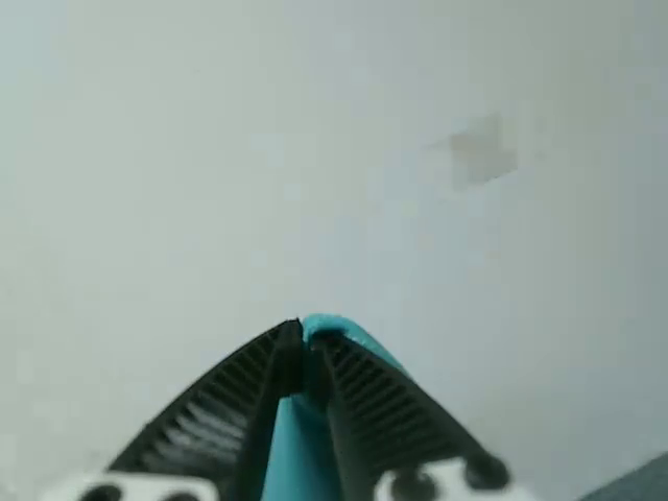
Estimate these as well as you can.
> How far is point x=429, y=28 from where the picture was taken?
Point x=429, y=28 sits about 0.377 m away.
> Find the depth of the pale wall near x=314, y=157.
That's 0.377 m.
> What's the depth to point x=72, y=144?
The depth is 0.361 m.
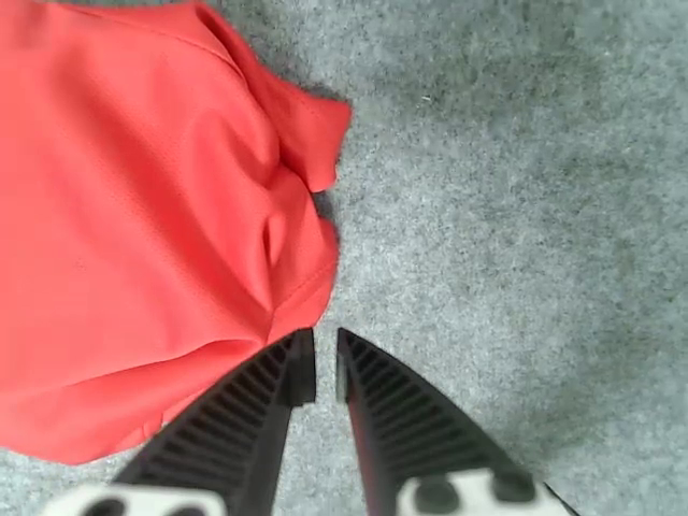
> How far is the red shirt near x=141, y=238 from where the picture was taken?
The red shirt near x=141, y=238 sits about 0.156 m away.
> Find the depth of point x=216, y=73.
That's 0.155 m.
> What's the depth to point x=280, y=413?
The depth is 0.101 m.
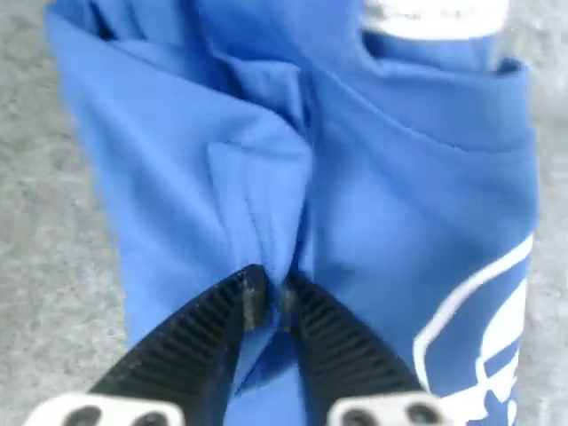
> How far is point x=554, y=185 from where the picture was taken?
Point x=554, y=185 sits about 0.140 m away.
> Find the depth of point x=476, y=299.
That's 0.128 m.
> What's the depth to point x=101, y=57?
The depth is 0.107 m.
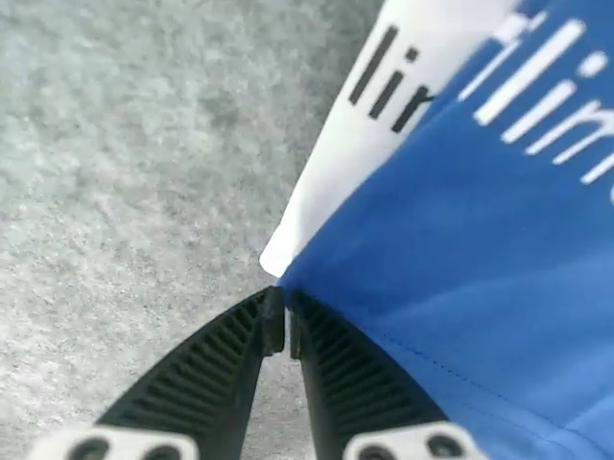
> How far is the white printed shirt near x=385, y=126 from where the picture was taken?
The white printed shirt near x=385, y=126 sits about 0.099 m away.
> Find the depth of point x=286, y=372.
That's 0.195 m.
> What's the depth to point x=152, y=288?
The depth is 0.169 m.
